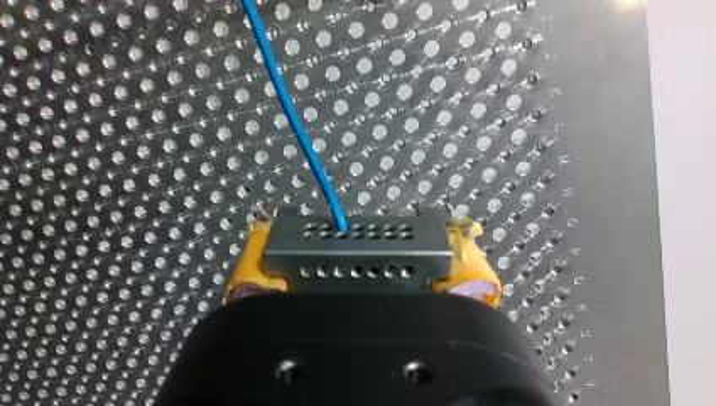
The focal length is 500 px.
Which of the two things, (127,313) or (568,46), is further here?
(127,313)

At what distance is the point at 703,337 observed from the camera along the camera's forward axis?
33.9 centimetres

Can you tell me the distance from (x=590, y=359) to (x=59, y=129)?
395mm

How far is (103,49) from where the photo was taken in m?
0.325

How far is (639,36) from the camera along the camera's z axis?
272 mm

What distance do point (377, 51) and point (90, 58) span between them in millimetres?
187

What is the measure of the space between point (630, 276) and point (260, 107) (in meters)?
0.257

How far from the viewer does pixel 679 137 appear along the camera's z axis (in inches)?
11.83

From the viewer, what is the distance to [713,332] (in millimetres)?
336

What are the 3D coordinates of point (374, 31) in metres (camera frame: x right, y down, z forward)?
(0.010, -0.103, 0.295)

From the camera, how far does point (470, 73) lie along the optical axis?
0.962 ft

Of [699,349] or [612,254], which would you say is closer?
[612,254]

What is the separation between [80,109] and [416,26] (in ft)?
0.752

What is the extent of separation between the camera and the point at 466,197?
1.048ft

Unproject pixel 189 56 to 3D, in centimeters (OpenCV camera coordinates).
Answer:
(-10.4, -9.5, 31.7)

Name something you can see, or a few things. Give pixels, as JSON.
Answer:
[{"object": "connector", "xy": [355, 246]}]

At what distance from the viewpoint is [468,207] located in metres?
0.322

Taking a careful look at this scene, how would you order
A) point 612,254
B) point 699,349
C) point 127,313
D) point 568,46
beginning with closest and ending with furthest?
point 568,46 < point 612,254 < point 699,349 < point 127,313
